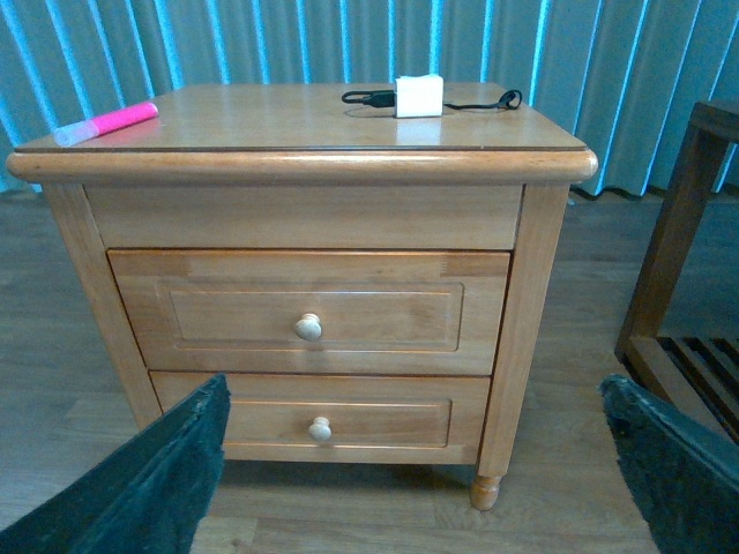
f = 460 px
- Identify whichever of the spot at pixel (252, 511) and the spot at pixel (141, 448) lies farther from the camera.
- the spot at pixel (252, 511)
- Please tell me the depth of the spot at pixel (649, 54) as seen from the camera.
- 146.1 centimeters
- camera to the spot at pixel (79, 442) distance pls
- 73.9 centimeters
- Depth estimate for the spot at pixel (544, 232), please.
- 39.6 centimeters
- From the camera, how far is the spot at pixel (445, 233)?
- 40.1 centimeters
